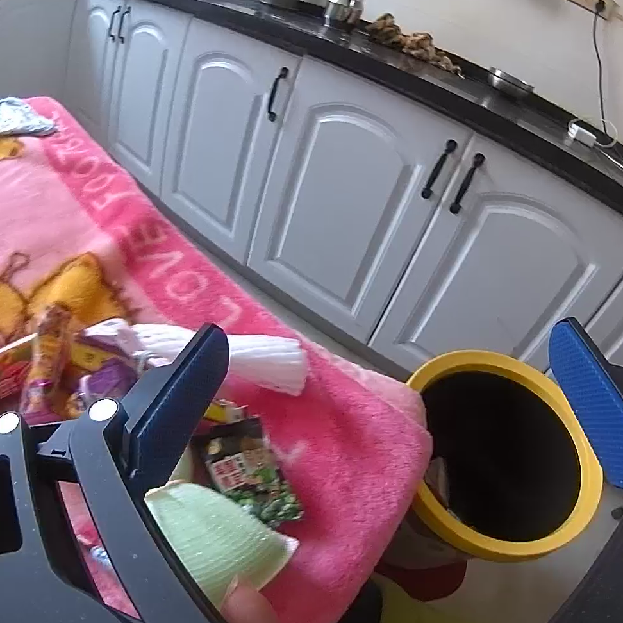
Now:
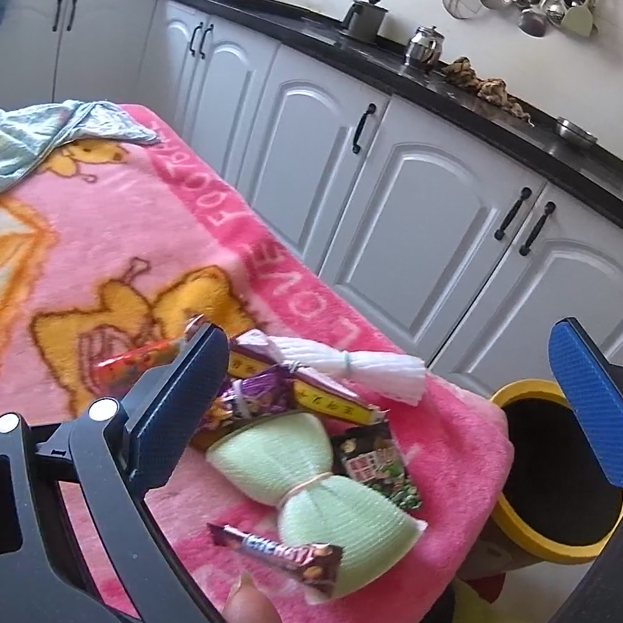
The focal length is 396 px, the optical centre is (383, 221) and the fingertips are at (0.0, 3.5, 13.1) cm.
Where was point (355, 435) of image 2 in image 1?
[221, 434]
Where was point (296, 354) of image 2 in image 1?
[157, 343]
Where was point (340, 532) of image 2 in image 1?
[189, 550]
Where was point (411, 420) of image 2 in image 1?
[295, 412]
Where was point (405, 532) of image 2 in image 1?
[269, 552]
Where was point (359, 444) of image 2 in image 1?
[225, 445]
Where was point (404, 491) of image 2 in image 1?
[281, 500]
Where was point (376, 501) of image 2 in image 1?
[230, 515]
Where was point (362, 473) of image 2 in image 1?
[230, 478]
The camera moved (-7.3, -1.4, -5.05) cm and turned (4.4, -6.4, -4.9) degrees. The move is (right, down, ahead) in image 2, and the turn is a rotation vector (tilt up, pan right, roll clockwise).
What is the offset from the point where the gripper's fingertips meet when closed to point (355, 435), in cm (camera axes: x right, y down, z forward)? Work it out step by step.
Same point in image 1: (221, 434)
Lens distortion: too large to triangulate
Depth ≈ 26.4 cm
Right of the camera ≈ -2.1 cm
Down from the camera ≈ 16.0 cm
From the fingertips = (right, down, depth) − fingertips = (-2.1, 16.0, 26.4) − (0.0, 3.5, 13.1) = (-2.1, 12.5, 13.3) cm
Between the fingers? no
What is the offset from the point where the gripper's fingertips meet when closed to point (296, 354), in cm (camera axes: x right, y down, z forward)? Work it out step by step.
Same point in image 1: (157, 343)
Lens distortion: too large to triangulate
Depth ≈ 30.3 cm
Right of the camera ≈ -7.1 cm
Down from the camera ≈ 10.9 cm
From the fingertips = (right, down, depth) − fingertips = (-7.1, 10.9, 30.3) − (0.0, 3.5, 13.1) = (-7.1, 7.4, 17.2) cm
Between the fingers? no
